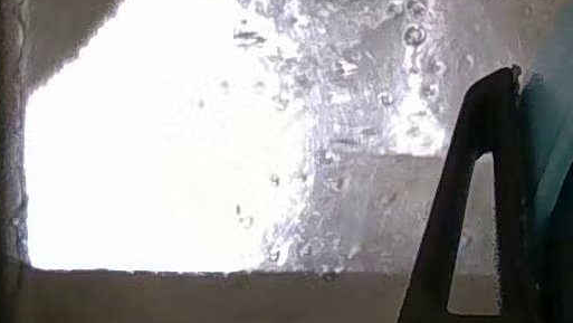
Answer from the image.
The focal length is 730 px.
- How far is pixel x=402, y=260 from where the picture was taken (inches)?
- 14.6 in
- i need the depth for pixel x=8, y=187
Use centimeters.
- 35.6 cm
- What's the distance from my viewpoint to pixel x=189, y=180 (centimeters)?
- 35.5 cm
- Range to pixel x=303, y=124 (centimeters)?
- 34.9 cm
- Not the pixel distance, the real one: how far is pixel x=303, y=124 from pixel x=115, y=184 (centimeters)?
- 8.8 cm
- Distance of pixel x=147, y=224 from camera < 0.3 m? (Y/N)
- N
